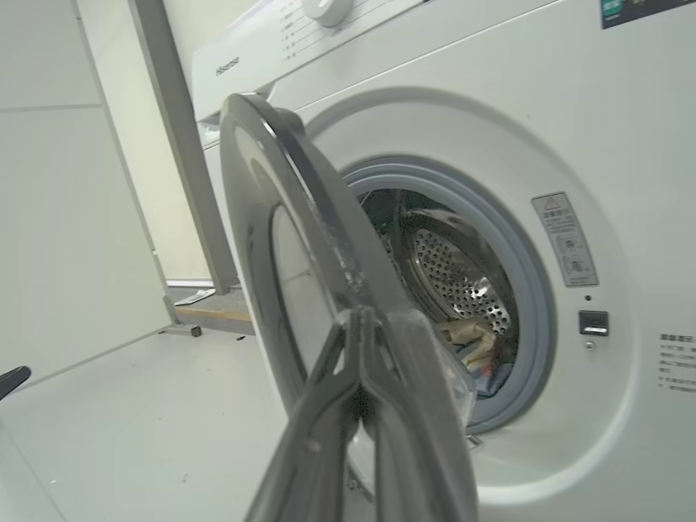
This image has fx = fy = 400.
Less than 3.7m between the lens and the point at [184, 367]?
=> Yes
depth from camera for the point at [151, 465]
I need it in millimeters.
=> 1114mm
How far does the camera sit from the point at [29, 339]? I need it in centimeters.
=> 175.4cm
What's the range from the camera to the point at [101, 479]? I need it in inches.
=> 43.3in
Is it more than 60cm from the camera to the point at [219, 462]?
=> Yes
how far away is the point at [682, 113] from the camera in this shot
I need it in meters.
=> 0.248m
